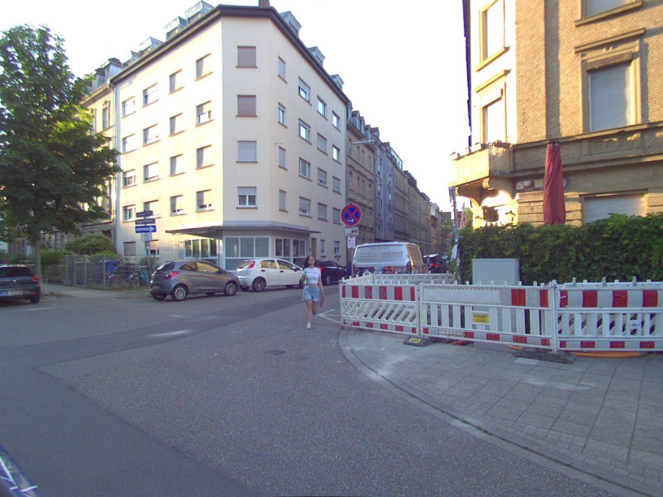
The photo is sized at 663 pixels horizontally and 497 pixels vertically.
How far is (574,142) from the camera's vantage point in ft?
43.4

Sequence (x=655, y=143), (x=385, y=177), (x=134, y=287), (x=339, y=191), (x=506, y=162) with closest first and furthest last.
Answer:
(x=655, y=143) → (x=506, y=162) → (x=134, y=287) → (x=339, y=191) → (x=385, y=177)

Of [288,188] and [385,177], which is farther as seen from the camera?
[385,177]

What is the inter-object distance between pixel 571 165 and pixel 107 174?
18.6m

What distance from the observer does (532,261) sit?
24.5 ft

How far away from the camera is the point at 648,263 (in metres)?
6.45

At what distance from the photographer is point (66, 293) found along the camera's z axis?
1966 centimetres

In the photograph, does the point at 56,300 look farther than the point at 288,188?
No

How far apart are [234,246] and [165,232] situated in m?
7.52

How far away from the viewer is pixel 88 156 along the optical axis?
60.5ft

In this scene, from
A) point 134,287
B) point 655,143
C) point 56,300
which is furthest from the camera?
point 134,287

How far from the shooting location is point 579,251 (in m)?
7.03

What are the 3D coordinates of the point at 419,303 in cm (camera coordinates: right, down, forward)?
(158, 96, 746)

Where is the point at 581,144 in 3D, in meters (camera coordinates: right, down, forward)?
(7.81, -3.16, 13.07)

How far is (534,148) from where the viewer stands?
13897mm

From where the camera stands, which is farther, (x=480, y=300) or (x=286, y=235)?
(x=286, y=235)

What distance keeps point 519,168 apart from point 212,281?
11.8m

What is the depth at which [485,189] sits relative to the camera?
625 inches

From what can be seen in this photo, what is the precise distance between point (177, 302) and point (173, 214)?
1602 cm

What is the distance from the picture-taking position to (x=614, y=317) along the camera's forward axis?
601 centimetres

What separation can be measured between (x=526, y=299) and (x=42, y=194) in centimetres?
1711

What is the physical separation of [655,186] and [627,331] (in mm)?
8276

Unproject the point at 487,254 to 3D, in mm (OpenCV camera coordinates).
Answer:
(2969, 114, 7931)
